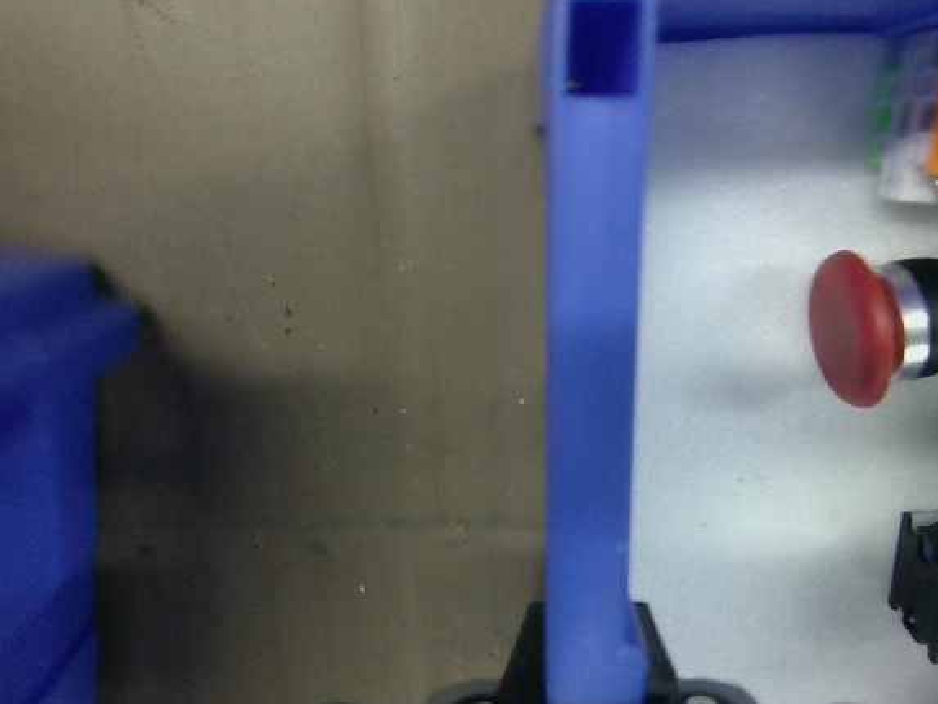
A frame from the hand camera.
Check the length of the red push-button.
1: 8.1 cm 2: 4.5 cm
2
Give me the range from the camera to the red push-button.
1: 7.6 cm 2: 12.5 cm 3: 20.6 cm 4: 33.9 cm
3
